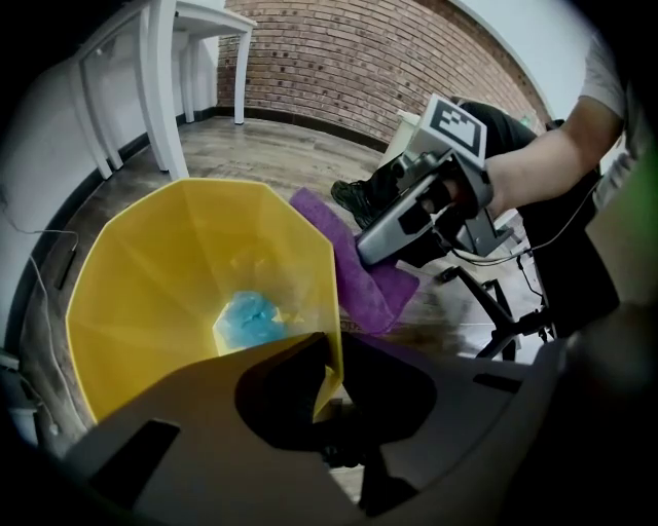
The distance from the camera to the surface at (x=203, y=249) comes out to 140 mm.
Measured from the camera, the surface at (x=343, y=285) is 133 mm away.
Judging by eye, the surface at (x=382, y=285) is 139 mm from the camera.
